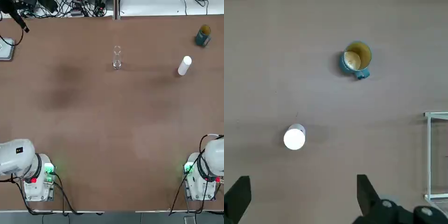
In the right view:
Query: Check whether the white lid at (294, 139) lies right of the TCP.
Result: no
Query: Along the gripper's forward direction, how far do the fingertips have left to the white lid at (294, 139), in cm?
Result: 33.1
